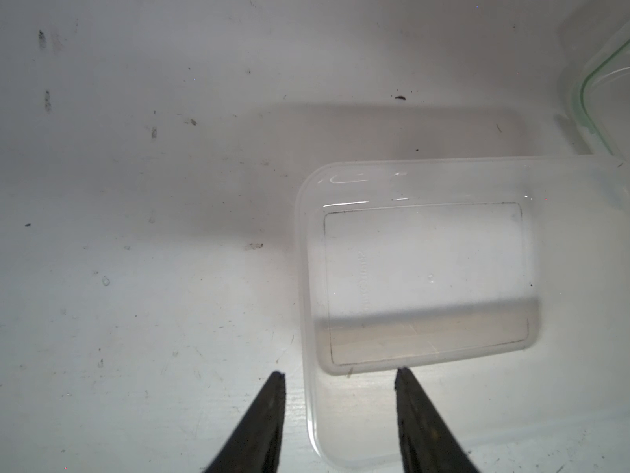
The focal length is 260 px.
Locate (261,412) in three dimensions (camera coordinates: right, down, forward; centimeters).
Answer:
(-1.5, 4.6, 7.6)

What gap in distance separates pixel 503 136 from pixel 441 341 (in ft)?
0.509

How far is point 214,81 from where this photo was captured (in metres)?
0.185

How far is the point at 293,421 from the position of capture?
188 mm

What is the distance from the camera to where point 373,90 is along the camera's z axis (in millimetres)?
189

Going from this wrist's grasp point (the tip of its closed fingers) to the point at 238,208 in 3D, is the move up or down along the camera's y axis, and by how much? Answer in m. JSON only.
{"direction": "up", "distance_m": 0.067}

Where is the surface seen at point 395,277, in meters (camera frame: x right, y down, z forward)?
(0.059, 0.028, 0.190)

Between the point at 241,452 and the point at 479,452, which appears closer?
the point at 241,452

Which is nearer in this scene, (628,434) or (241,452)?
(241,452)

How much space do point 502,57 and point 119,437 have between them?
0.373 m

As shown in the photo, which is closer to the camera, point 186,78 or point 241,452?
point 241,452

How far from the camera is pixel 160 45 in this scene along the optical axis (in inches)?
7.22

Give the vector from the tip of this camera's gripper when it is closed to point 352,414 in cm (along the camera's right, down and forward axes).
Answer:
(2.0, 7.0, 9.4)

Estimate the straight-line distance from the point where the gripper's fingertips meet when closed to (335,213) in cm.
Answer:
11.3

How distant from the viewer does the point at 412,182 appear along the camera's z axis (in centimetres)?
19.1

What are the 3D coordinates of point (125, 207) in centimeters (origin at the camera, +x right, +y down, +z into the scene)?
(-12.2, -1.8, 18.3)

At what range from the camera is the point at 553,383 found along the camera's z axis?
196 millimetres

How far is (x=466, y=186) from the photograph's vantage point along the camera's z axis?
0.632ft

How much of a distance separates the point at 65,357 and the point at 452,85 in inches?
12.50

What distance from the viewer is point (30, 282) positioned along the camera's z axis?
18.1cm

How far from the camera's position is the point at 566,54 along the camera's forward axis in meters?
0.197

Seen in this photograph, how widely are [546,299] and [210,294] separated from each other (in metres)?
0.254

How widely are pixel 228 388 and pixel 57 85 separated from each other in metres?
0.214

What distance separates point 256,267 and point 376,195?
3.84 inches

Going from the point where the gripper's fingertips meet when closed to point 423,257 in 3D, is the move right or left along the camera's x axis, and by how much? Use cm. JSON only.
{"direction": "right", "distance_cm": 7.3}
